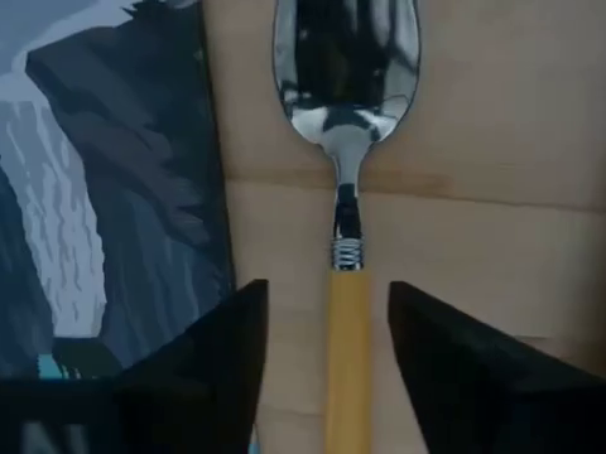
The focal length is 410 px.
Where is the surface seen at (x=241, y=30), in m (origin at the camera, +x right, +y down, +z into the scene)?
(-0.019, -0.060, 0.125)

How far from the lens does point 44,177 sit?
14.1cm

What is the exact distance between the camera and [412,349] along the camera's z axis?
8.9cm

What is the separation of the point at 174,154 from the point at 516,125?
4.28 inches

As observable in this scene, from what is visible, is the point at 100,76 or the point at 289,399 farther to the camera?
the point at 289,399

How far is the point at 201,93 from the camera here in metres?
0.128

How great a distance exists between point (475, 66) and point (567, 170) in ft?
0.145

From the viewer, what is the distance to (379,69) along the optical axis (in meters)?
0.116

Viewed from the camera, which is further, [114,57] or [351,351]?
[351,351]

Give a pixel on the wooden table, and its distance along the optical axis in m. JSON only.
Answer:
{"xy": [520, 189], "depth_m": 0.132}

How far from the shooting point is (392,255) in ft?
0.471

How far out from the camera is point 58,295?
155 mm

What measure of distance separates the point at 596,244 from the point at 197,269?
13.5 centimetres

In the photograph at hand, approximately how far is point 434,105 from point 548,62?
0.033 m

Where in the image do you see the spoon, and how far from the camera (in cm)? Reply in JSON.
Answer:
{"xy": [346, 189], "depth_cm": 13.1}

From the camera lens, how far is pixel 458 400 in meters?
0.071

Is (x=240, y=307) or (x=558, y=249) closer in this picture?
(x=240, y=307)

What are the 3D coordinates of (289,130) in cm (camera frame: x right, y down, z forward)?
(-0.4, -3.1, 13.3)

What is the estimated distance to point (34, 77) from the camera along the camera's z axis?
129mm
